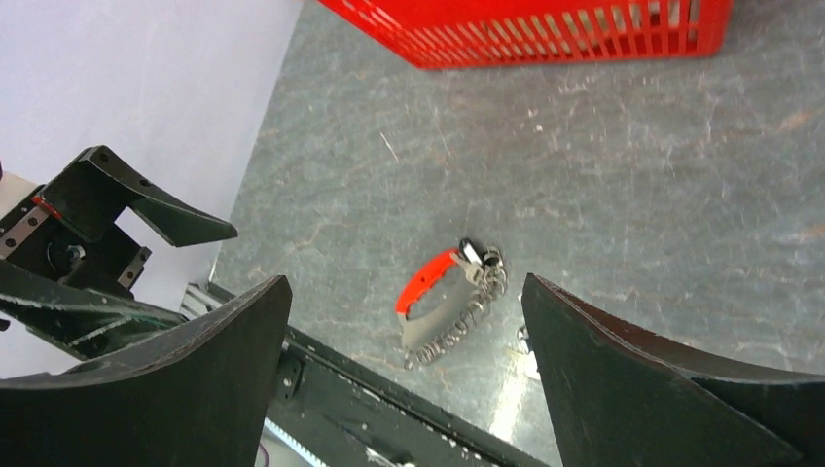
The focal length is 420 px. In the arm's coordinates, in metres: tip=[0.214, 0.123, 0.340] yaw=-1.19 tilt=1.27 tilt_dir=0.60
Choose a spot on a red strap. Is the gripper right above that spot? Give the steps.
Red strap: pixel (431, 272)
Where the gripper would land: (604, 337)
Offset right in the picture ≈ -0.193 m
Offset up in the picture ≈ 0.091 m
Picture right, in the arm's axes = (cos(yaw), sin(yaw)) = (cos(-1.19), sin(-1.19)) = (0.372, -0.928)
Picture up, in the arm's axes = (-sin(yaw), cos(yaw)) = (0.928, 0.372)
Move = offset right × picture right + offset up × picture up = -0.193 × (0.372, -0.928) + 0.091 × (0.928, 0.372) = (0.013, 0.213) m
Target = tip + move = (0.214, 0.123) + (0.013, 0.213) = (0.227, 0.336) m
Distance to move = √(0.013² + 0.213²) = 0.213 m
Lined up (within 0.02 m)? 0.213 ≥ 0.02, so no
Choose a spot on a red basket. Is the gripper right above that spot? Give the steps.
Red basket: pixel (442, 33)
Where the gripper would land: (604, 337)
Offset right in the picture ≈ -0.108 m
Offset up in the picture ≈ 0.352 m
Picture right, in the arm's axes = (cos(yaw), sin(yaw)) = (cos(-1.19), sin(-1.19)) = (0.372, -0.928)
Picture up, in the arm's axes = (-sin(yaw), cos(yaw)) = (0.928, 0.372)
Move = offset right × picture right + offset up × picture up = -0.108 × (0.372, -0.928) + 0.352 × (0.928, 0.372) = (0.286, 0.231) m
Target = tip + move = (0.214, 0.123) + (0.286, 0.231) = (0.500, 0.354) m
Distance to move = √(0.286² + 0.231²) = 0.368 m
Lined up (within 0.02 m)? 0.368 ≥ 0.02, so no
